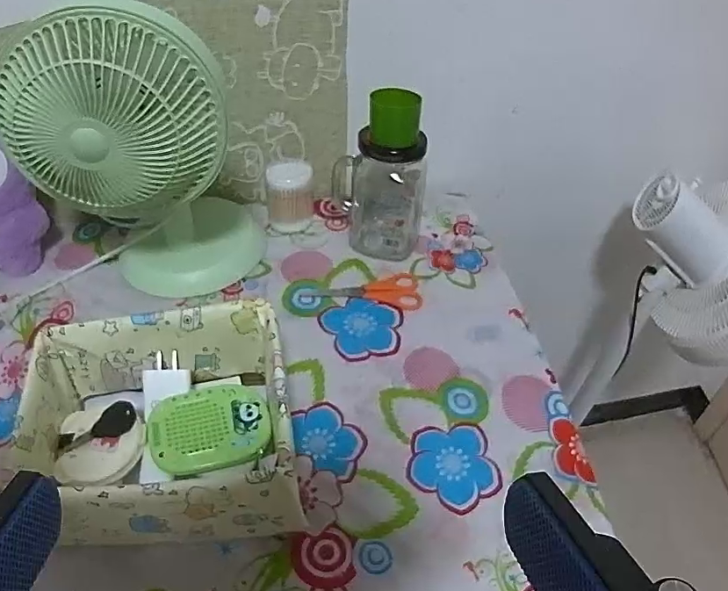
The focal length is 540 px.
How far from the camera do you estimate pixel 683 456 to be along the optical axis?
126.5 cm

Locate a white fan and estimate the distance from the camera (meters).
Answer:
(717,268), 0.645 meters

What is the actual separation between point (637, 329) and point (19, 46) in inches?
33.75

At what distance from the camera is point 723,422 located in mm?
1204

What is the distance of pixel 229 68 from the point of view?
1.869ft

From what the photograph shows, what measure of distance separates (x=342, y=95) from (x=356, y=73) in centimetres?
3.3

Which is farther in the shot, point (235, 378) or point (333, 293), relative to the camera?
point (333, 293)

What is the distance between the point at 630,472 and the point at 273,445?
47.62 inches

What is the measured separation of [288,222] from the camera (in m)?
0.64

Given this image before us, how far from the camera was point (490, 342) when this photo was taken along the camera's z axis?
0.53 metres

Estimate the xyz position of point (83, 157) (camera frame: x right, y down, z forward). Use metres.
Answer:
(-0.222, -0.115, 0.384)

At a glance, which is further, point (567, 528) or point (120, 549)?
point (120, 549)

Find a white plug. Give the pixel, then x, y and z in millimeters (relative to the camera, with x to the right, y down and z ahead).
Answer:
[165,382], at (-154, 68, 398)

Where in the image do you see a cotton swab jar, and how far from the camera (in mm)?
[291,198], 609 mm

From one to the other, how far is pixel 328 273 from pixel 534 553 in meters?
0.51

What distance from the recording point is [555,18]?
588 mm

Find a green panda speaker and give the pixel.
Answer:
(209, 430)

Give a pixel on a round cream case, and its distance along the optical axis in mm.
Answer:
(102,461), 345 mm

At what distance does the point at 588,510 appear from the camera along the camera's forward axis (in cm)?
39.7

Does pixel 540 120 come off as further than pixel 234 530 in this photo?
Yes

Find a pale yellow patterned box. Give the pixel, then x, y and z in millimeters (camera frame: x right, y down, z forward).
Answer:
(181,518), at (-117, 147, 319)

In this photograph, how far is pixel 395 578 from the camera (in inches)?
13.94

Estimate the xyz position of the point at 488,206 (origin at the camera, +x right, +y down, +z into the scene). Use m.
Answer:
(0.184, -0.129, 0.772)
